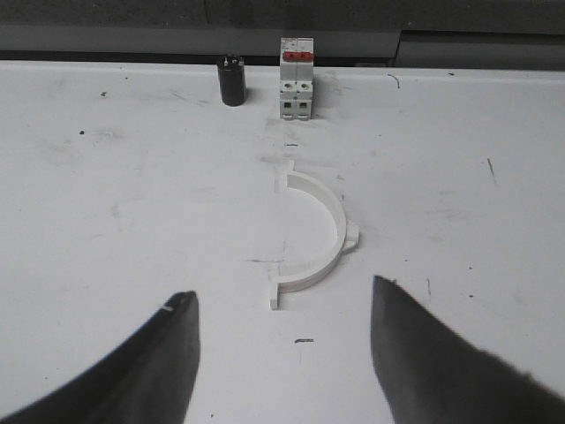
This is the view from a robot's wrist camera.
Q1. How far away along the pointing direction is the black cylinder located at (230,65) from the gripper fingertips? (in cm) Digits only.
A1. 39.8

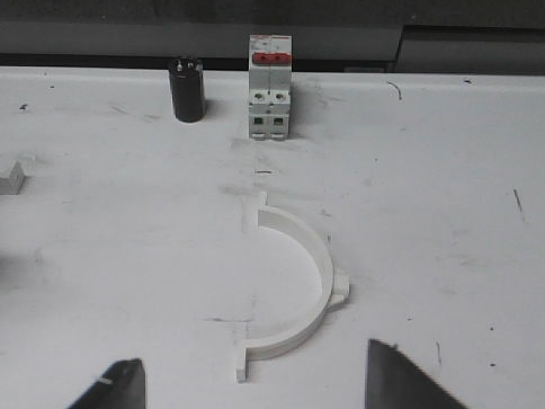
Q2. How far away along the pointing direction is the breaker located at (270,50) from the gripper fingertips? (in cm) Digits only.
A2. 38.8

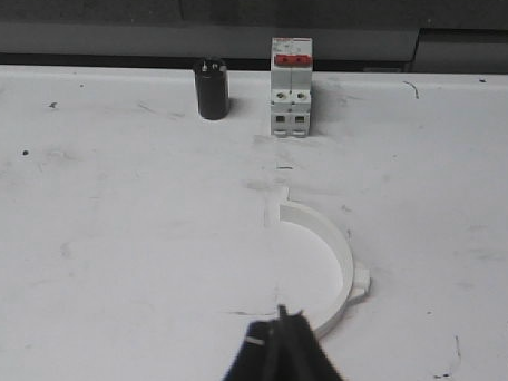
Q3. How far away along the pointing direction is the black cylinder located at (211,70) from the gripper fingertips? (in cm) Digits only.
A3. 39.9

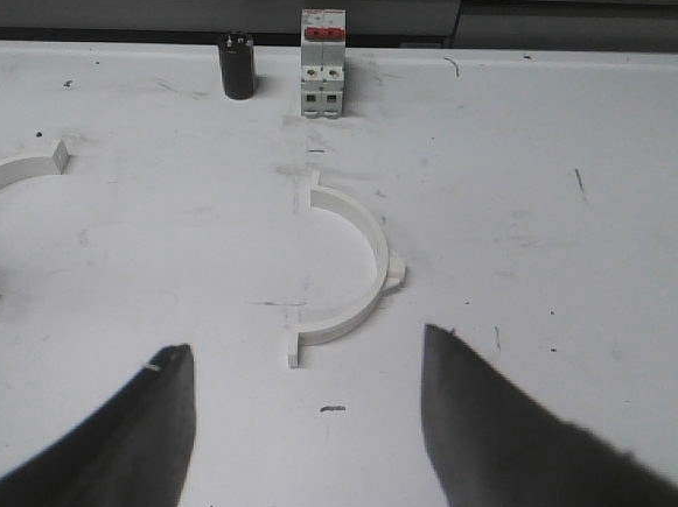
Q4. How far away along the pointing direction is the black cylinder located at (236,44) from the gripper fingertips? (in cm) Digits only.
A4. 39.8

